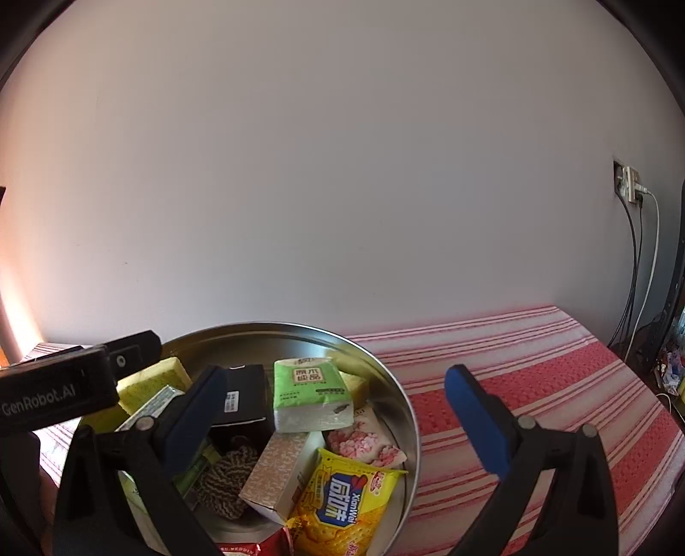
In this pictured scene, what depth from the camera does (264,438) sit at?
0.147 metres

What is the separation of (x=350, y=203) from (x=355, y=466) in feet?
0.822

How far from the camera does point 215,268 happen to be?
30.1 centimetres

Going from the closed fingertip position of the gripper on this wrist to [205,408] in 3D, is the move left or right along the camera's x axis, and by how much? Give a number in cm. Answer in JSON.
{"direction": "left", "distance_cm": 4.7}

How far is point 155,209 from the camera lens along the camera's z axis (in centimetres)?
26.4

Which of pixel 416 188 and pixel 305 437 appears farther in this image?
pixel 416 188

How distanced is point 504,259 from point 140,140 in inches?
20.38

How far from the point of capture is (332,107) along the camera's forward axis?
9.10 inches

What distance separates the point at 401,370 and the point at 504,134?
1.063ft

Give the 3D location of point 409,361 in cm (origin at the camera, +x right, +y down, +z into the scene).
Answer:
(8.2, 7.7, 27.7)

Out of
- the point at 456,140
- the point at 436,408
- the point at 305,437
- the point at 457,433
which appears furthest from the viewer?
the point at 456,140

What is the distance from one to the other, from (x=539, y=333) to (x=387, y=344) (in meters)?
0.222

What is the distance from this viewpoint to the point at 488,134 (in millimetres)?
242

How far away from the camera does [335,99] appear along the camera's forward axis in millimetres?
227

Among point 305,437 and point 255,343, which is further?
point 255,343

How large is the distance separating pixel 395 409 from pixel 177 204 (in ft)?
1.035

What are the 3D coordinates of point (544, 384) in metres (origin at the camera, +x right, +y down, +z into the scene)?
(0.225, 0.099, 0.203)

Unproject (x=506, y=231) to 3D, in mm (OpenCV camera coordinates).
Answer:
(235, -84, 299)

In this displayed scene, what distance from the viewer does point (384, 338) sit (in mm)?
327

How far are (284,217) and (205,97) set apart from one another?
18.2 centimetres

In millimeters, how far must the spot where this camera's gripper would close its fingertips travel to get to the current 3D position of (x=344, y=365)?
100

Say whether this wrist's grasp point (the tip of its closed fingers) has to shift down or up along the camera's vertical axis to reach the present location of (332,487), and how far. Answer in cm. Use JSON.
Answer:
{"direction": "down", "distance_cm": 7.4}

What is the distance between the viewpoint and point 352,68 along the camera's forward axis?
0.209 m

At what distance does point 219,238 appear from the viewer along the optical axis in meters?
0.286

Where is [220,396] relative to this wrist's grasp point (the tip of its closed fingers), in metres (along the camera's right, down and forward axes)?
(-0.047, 0.005, -0.038)

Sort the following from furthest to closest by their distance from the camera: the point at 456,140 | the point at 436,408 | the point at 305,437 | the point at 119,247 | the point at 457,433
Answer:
the point at 119,247, the point at 456,140, the point at 436,408, the point at 457,433, the point at 305,437
